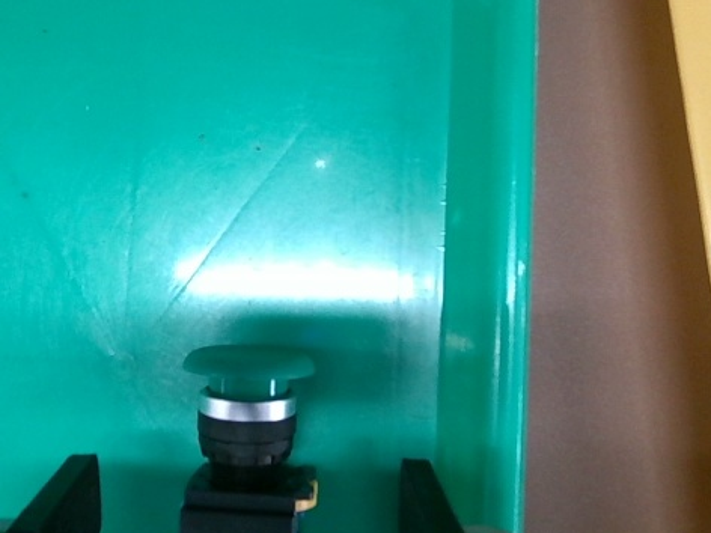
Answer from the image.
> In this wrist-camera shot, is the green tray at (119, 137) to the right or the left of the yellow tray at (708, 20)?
left
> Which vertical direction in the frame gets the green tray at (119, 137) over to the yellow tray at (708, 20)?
up
